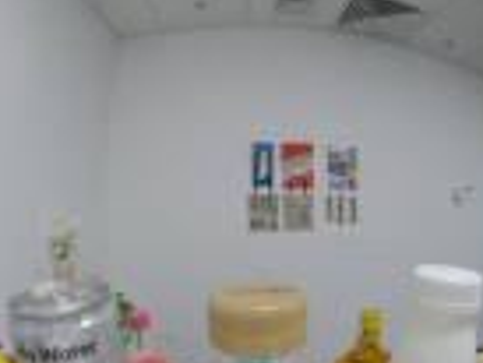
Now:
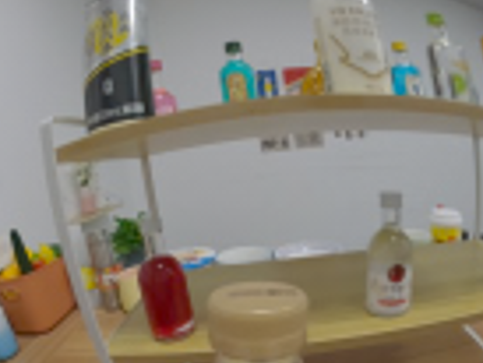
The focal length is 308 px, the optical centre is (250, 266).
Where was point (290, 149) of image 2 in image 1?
[279, 231]
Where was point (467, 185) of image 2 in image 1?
hidden
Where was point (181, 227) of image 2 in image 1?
[160, 298]
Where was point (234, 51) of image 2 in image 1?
hidden
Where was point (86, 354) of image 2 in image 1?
out of view
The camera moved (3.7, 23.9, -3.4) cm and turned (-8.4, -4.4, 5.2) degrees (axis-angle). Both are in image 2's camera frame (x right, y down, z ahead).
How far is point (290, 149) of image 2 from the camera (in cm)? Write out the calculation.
Match in image 1: (279, 231)
Lens distortion: too large to triangulate
Depth ≈ 189.1 cm
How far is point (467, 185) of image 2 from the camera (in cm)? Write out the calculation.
Match in image 1: hidden, so can't triangulate
Depth ≈ 188.8 cm
